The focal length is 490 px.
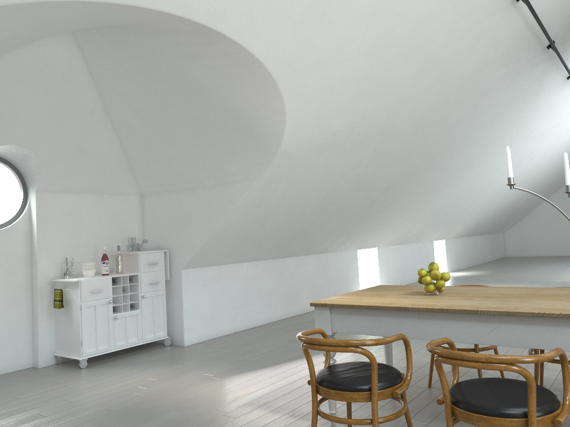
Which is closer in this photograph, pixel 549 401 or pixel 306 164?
pixel 549 401

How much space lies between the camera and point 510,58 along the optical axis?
633 centimetres

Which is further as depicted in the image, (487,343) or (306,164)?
(306,164)

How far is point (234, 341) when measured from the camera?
5985mm

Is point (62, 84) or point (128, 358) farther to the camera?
point (128, 358)

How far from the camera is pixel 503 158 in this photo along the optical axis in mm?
10059

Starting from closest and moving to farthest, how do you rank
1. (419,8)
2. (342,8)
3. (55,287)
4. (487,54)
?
(342,8)
(419,8)
(55,287)
(487,54)

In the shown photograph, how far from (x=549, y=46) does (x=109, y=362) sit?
6.82 metres

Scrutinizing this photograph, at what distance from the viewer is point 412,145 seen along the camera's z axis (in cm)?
684

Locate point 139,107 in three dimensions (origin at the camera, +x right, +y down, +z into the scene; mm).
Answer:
(-1460, -915, 4951)

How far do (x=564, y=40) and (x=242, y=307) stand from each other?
5.80 meters

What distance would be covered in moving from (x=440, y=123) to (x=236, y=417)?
191 inches

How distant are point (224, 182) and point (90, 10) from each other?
112 inches

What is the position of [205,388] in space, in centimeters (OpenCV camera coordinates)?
(-67, 160, 414)

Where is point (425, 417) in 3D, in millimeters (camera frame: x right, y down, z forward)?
(920, 1437, 3231)

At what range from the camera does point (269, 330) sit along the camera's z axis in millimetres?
6567

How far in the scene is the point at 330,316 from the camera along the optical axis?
3.15 meters

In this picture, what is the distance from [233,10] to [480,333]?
8.16 feet

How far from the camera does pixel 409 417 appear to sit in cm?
271

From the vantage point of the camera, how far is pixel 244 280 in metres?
6.82

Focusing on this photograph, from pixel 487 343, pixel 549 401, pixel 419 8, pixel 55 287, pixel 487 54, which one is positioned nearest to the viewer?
pixel 549 401

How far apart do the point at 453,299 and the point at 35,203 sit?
4.43 meters

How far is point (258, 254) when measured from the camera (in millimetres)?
6906
